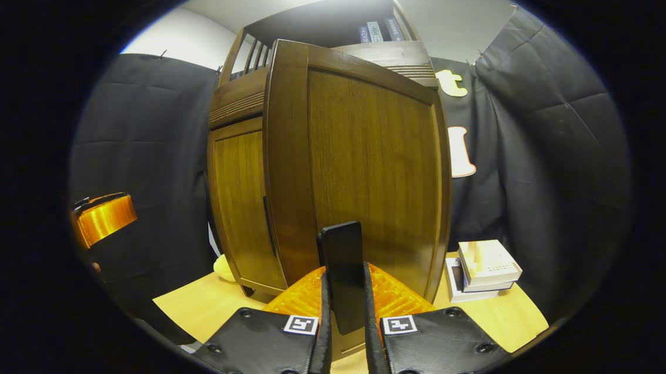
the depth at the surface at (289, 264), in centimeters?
Around 14.0 centimeters

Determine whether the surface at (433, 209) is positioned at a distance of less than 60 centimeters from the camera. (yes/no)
Yes

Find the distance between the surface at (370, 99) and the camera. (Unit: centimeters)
Around 18.1 centimeters

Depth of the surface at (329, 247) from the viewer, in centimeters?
Around 11.9 centimeters

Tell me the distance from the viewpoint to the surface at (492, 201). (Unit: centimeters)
Around 80.2 centimeters

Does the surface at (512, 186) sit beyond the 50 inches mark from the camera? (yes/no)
No

